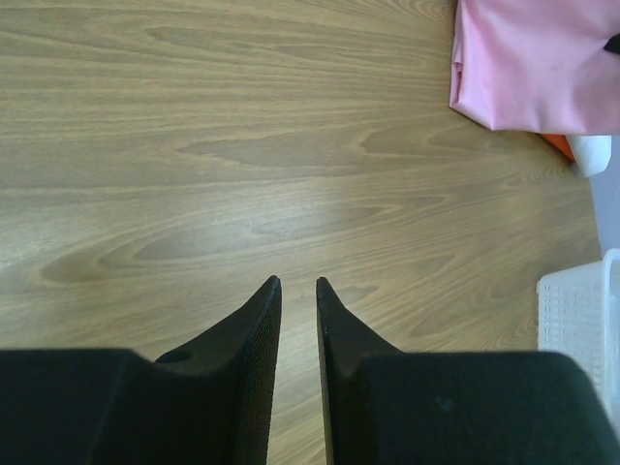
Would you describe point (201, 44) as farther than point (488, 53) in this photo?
No

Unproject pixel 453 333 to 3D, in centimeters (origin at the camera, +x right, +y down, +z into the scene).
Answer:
(17.2, 11.8, 46.1)

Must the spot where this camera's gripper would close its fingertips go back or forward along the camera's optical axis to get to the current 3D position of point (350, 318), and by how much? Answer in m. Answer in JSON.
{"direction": "back", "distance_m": 0.048}

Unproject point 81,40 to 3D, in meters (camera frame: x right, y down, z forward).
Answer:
(-0.165, -0.141, 0.268)

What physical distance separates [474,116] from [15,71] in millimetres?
487

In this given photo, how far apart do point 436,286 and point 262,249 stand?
0.230 metres

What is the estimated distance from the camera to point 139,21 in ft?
0.952

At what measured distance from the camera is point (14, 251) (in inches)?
9.41

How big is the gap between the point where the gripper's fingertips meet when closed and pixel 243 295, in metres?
0.180

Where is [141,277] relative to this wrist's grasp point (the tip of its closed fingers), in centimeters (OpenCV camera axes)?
(-11.9, 1.1, 12.9)

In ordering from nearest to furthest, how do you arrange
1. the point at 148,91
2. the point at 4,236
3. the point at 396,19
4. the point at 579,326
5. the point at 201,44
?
1. the point at 4,236
2. the point at 148,91
3. the point at 201,44
4. the point at 396,19
5. the point at 579,326

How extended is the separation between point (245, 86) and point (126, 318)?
21.5 centimetres

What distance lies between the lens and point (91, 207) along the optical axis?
26.4 centimetres

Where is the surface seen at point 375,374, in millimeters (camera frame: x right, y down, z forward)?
(6, 12, 33)

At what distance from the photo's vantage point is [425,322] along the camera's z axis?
0.436 m

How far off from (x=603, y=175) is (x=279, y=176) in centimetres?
68.2

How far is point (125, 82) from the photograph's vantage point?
0.923 ft

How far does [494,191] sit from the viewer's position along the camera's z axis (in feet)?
1.742

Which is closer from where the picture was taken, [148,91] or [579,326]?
[148,91]

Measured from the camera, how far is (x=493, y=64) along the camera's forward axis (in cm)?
49.2

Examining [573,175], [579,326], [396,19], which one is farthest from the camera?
[573,175]

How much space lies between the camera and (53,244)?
0.251m

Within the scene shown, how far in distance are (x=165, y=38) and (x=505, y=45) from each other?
0.411m

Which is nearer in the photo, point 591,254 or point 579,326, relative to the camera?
point 579,326

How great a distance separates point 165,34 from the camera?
300 mm

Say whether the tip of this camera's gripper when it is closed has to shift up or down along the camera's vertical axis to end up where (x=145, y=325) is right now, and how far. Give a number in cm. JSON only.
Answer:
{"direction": "down", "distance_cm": 4.6}

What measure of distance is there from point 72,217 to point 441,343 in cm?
39.5
